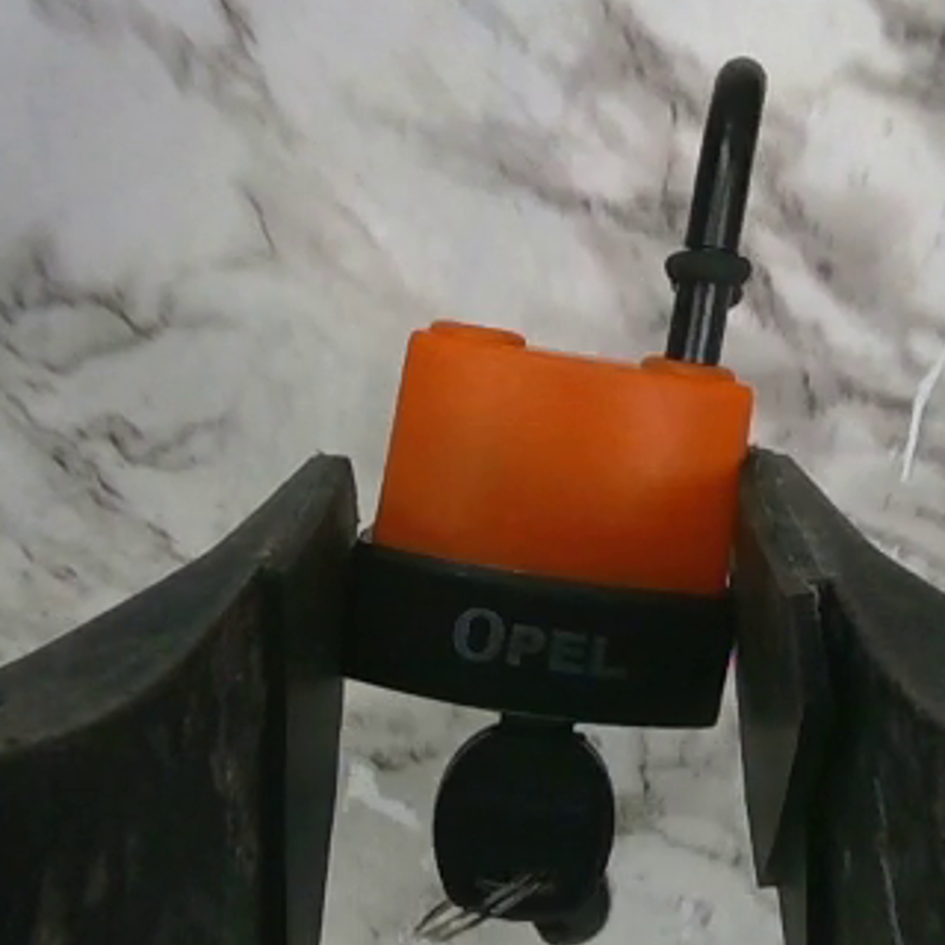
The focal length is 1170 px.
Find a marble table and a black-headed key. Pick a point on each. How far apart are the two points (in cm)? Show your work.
Marble table: pixel (95, 63), depth ~ 24.5 cm
Black-headed key: pixel (524, 816), depth ~ 13.9 cm
Offset across the image ~ 15.1 cm
Depth offset = 24.5 - 13.9 = 10.6 cm
Total distance = sqrt(offset across the image**2 + depth offset**2) = sqrt(15.1**2 + 10.6**2) = 18.4 cm
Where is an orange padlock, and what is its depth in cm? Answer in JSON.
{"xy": [553, 456], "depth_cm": 13.2}
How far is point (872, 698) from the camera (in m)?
0.078
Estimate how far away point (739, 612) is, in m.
0.127
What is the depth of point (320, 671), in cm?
11.3
